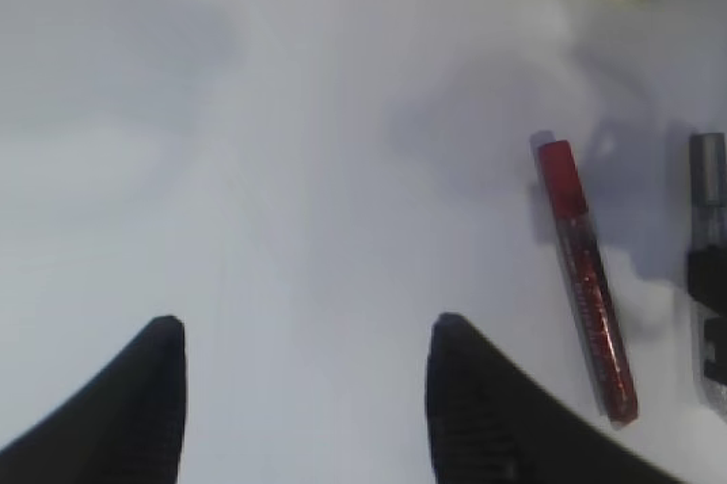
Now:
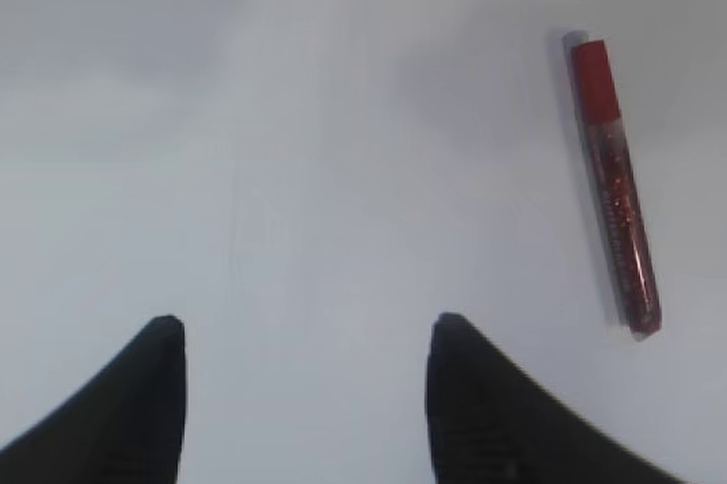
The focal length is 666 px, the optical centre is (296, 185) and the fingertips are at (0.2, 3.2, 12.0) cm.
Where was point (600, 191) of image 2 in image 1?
[572, 283]
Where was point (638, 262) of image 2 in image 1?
[612, 352]
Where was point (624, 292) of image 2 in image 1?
[601, 381]
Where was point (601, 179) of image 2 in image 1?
[573, 271]
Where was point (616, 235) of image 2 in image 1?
[590, 325]
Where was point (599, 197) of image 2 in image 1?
[572, 289]
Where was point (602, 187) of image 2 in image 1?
[574, 279]
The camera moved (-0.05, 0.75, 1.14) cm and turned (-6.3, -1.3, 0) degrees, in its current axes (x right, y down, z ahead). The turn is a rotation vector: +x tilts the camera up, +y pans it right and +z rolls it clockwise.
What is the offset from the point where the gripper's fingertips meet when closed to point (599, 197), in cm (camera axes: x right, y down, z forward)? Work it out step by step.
Same point in image 1: (572, 289)
Lens distortion: small, but the shift is too small to rely on once the turn is undone
Estimated depth ≈ 28.2 cm
Right of the camera = (x - centre x) × depth / focal length = (599 - 296) × 28.2 / 666 = 12.8 cm
Down from the camera = (y - centre y) × depth / focal length = (197 - 185) × 28.2 / 666 = 0.5 cm
From the fingertips = (right, down, depth) - fingertips = (12.8, 0.5, 28.2) - (0.2, 3.2, 12.0) = (12.6, -2.7, 16.2) cm
Between the fingers? no
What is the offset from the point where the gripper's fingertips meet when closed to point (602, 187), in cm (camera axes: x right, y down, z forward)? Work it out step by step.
Same point in image 1: (574, 279)
Lens distortion: small, but the shift is too small to rely on once the turn is undone
Estimated depth ≈ 27.7 cm
Right of the camera = (x - centre x) × depth / focal length = (602 - 296) × 27.7 / 666 = 12.7 cm
Down from the camera = (y - centre y) × depth / focal length = (187 - 185) × 27.7 / 666 = 0.1 cm
From the fingertips = (right, down, depth) - fingertips = (12.7, 0.1, 27.7) - (0.2, 3.2, 12.0) = (12.5, -3.1, 15.7) cm
Between the fingers? no
